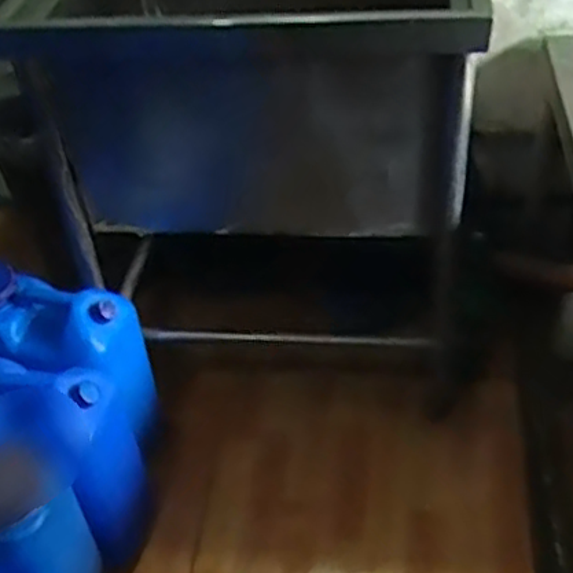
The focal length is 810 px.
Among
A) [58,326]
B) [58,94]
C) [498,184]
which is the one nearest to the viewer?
[58,94]

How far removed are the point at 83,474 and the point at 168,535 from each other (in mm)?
386

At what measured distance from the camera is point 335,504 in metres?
1.715

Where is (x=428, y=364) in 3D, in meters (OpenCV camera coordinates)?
(0.318, 0.176, 1.815)

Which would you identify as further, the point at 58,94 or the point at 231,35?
the point at 58,94

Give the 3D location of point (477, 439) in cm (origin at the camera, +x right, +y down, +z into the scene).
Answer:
(42.0, 33.5, 177.6)

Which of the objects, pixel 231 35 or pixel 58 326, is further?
pixel 58 326

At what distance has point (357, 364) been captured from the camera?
182.1 centimetres

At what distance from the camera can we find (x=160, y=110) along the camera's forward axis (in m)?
1.244

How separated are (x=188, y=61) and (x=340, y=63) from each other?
0.227 m

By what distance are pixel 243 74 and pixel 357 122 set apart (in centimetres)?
21.6

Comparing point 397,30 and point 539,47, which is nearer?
point 397,30

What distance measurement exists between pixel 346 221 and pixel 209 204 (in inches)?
10.17

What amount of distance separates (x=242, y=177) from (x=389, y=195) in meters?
0.265

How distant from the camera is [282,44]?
117.6 centimetres

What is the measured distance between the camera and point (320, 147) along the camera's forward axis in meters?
1.388

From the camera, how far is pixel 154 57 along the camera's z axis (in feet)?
3.864

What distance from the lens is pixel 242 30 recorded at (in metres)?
1.155

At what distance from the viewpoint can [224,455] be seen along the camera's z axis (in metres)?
1.749

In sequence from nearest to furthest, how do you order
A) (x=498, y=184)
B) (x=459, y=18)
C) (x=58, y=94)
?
(x=459, y=18), (x=58, y=94), (x=498, y=184)

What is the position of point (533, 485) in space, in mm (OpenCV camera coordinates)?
(513, 413, 1677)

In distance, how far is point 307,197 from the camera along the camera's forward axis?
1.523 meters

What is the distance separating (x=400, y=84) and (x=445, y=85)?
70 millimetres
